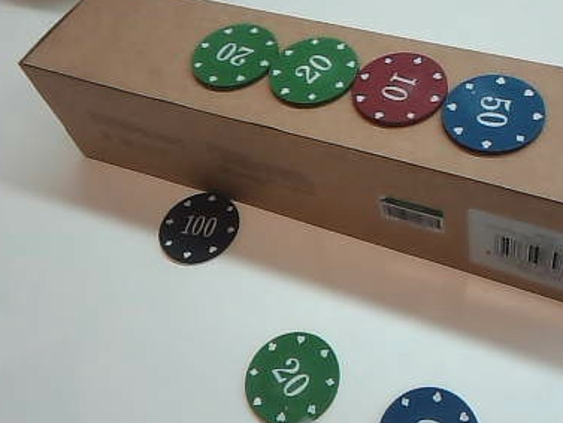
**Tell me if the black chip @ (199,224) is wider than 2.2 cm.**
yes

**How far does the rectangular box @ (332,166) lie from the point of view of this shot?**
approximately 27.1 cm

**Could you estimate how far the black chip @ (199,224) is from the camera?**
approximately 32.5 cm

